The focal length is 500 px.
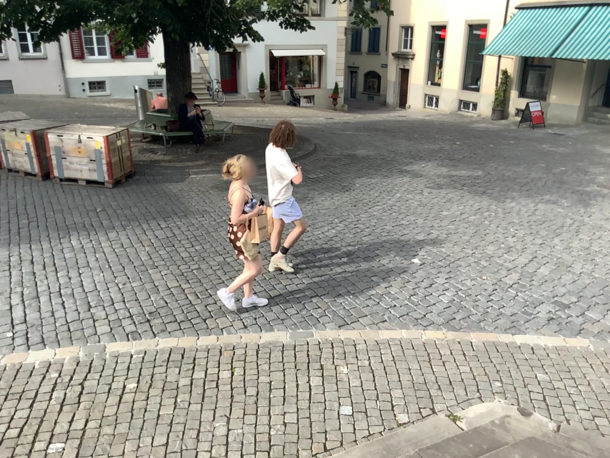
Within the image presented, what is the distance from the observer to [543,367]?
4551 mm

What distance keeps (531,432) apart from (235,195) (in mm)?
3186

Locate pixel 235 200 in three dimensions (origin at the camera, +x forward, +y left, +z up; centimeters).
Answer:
(499, 63, 29)

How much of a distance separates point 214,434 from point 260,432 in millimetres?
325

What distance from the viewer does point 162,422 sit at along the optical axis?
373 centimetres

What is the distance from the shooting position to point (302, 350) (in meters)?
4.67

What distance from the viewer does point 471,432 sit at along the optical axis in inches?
135

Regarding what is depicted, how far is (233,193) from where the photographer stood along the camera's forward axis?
4938mm

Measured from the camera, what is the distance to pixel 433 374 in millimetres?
4398

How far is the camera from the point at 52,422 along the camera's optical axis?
3684 mm

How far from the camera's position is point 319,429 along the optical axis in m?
3.66

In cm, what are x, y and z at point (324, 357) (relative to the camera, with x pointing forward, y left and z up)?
(454, -22, -116)

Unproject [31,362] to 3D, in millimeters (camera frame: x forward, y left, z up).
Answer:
(4410, 2353, -1165)

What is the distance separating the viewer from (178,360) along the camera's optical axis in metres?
4.51

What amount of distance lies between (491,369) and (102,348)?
3544 millimetres
